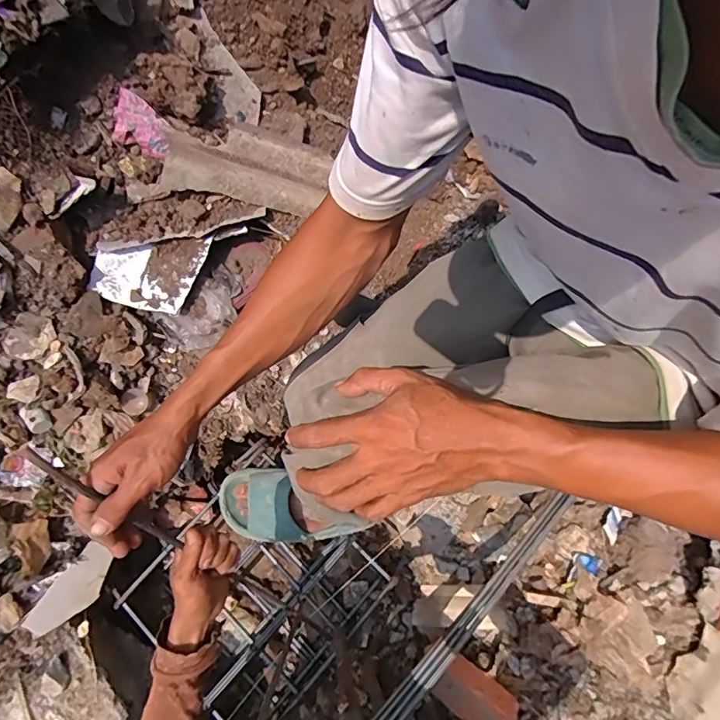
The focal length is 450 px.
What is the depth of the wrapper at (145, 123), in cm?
67.9
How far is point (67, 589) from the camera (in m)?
0.762
